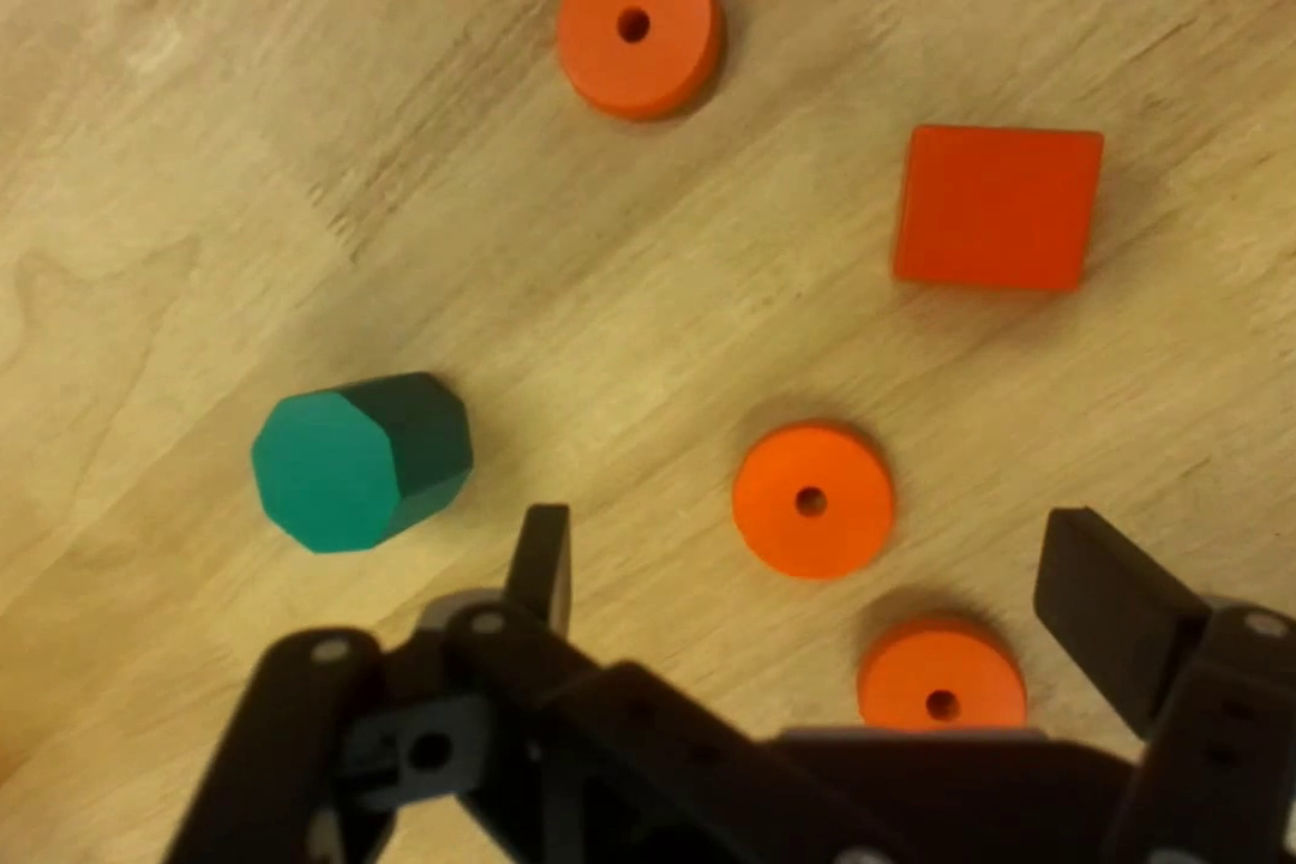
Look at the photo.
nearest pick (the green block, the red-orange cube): red-orange cube
